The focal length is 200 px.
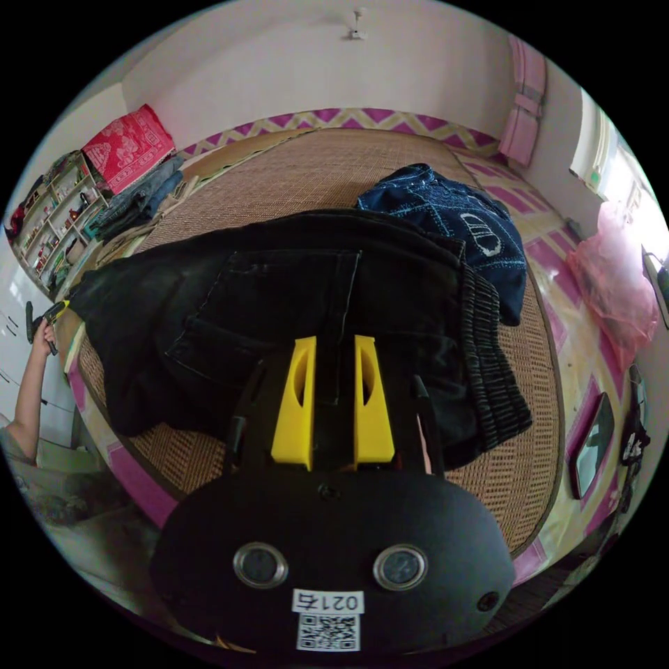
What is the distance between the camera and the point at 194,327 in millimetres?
203

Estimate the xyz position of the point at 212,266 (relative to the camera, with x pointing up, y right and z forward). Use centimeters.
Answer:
(11.0, -18.4, 25.1)

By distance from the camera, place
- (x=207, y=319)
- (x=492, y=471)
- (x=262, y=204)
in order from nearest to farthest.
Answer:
(x=492, y=471)
(x=207, y=319)
(x=262, y=204)

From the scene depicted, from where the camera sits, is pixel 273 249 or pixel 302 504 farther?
pixel 273 249

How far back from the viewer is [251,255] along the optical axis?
24.6 centimetres

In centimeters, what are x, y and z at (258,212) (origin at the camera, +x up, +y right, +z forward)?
(26.9, -16.3, 34.9)

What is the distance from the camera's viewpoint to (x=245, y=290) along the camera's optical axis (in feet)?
0.723

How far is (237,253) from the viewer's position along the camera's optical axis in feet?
0.837

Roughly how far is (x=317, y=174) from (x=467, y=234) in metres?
0.457

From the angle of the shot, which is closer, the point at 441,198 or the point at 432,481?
the point at 432,481

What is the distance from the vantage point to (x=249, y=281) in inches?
8.88

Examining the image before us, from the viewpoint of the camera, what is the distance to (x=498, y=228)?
0.221 meters

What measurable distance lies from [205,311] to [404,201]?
0.326 metres

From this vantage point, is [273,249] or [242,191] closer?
[273,249]

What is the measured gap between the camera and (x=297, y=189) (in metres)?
0.391

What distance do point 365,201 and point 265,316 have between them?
23.1 cm

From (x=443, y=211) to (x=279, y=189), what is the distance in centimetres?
39.4

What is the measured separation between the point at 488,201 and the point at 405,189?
0.750 ft

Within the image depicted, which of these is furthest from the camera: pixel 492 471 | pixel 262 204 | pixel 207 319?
pixel 262 204

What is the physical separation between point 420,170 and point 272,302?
42.2cm

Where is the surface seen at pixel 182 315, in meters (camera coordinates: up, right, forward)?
(0.033, -0.202, 0.214)

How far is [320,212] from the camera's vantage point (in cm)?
23.6

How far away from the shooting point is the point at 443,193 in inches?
10.54
